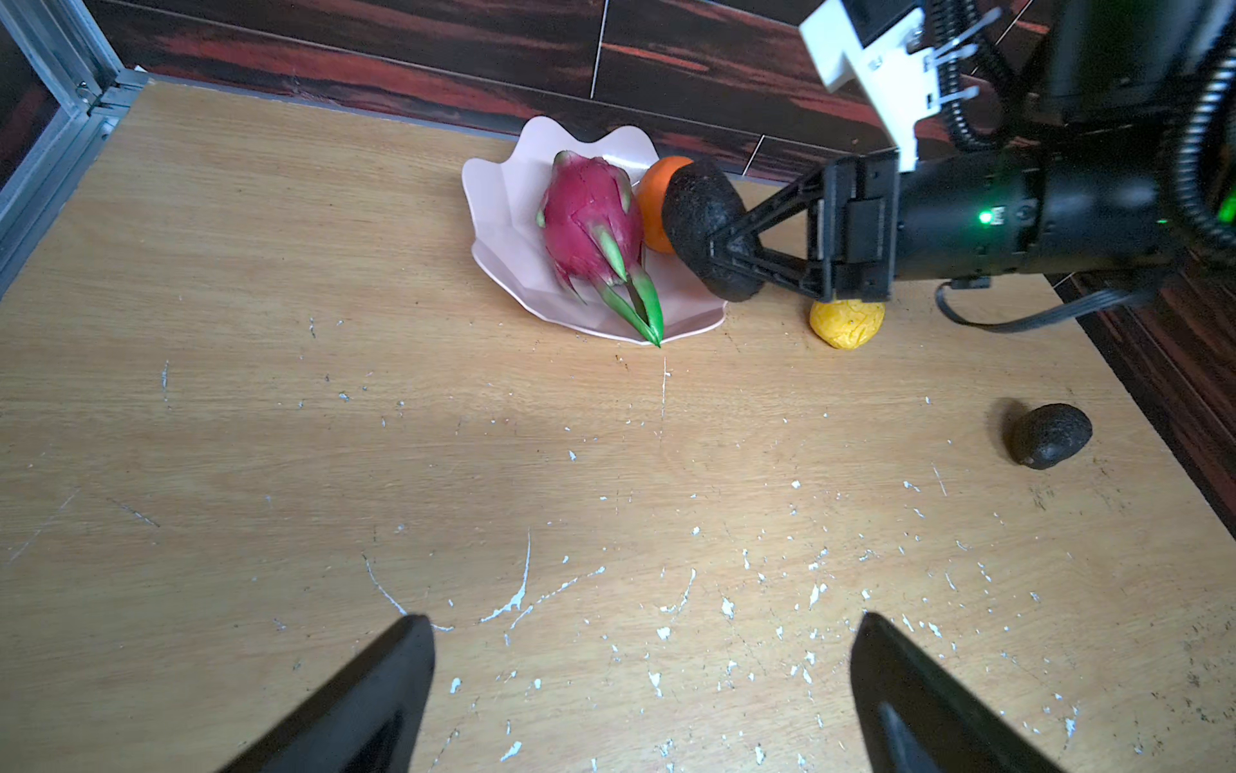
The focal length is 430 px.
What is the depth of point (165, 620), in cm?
22.5
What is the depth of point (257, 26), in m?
0.385
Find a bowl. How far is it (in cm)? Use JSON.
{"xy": [504, 189], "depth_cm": 36.5}
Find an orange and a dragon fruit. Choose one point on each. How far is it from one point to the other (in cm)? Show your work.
Orange: pixel (649, 191), depth ≈ 35.8 cm
Dragon fruit: pixel (589, 221), depth ≈ 32.2 cm
Offset across the image ≈ 5.9 cm
Depth offset = 35.8 − 32.2 = 3.6 cm
Total distance = √(offset across the image² + depth offset²) = √(5.9² + 3.6²) = 6.9 cm
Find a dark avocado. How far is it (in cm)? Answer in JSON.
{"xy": [1053, 430], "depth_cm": 42.1}
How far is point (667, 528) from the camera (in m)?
0.318
